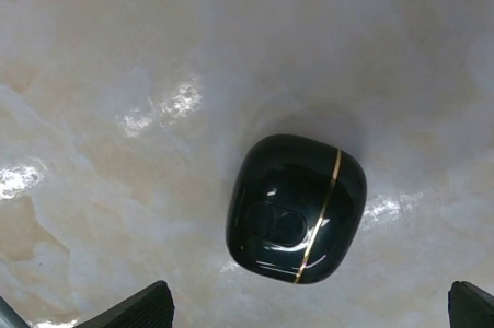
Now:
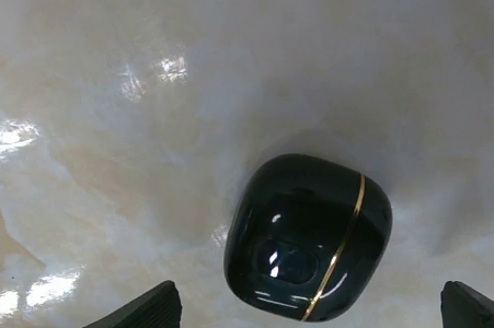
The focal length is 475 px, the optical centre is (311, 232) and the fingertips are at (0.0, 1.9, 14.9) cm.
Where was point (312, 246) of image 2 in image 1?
[299, 216]
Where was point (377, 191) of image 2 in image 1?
[352, 163]
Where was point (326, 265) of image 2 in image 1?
[312, 233]
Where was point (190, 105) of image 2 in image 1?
[191, 99]
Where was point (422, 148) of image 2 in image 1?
[388, 124]
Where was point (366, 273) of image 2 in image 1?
[347, 237]
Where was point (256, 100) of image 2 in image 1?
[246, 91]
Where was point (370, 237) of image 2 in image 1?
[347, 203]
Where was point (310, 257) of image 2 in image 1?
[298, 227]
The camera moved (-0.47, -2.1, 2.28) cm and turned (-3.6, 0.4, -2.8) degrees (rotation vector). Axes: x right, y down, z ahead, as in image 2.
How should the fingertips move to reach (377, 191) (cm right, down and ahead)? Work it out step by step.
Match in image 1: (352, 163)
Lens distortion: small
Without the rotation = (352, 163) rotated by (3.6, -0.4, 2.8) degrees = (353, 134)
Shift in y = 134 - 191 = -57 px
Pixels from centre = 134 - 232 = -98 px
Depth = (focal length × move down - pixels from centre × move ahead) / shift = (475 × (-2.1) - (-98) × 2.28) / (-57) = (-997.5 - (-223.44)) / (-57) = -774.06 / (-57) = 13.6 cm
Right of the camera = (x - centre x) × depth / focal length = (377 - 311) × 13.6 / 475 = 1.9 cm
Down from the camera = (y - centre y) × depth / focal length = (191 - 232) × 13.6 / 475 = -1.2 cm
Offset = (right, down, depth) - fingertips = (1.9, -1.2, 13.6) - (0.0, 1.9, 14.9) = (1.9, -3.1, -1.3) cm
Between the fingers? no
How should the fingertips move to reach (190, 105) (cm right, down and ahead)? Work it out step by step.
Match in image 1: (191, 99)
Lens distortion: small
Without the rotation = (191, 99) rotated by (3.6, -0.4, 2.8) degrees = (193, 60)
Shift in y = 60 - 105 = -45 px
Pixels from centre = 60 - 232 = -172 px
Depth = (focal length × move down - pixels from centre × move ahead) / shift = (475 × (-2.1) - (-172) × 2.28) / (-45) = (-997.5 - (-392.16)) / (-45) = -605.34 / (-45) = 13.5 cm
Right of the camera = (x - centre x) × depth / focal length = (190 - 311) × 13.5 / 475 = -3.4 cm
Down from the camera = (y - centre y) × depth / focal length = (105 - 232) × 13.5 / 475 = -3.6 cm
Offset = (right, down, depth) - fingertips = (-3.4, -3.6, 13.5) - (0.0, 1.9, 14.9) = (-3.4, -5.5, -1.4) cm
Between the fingers? no
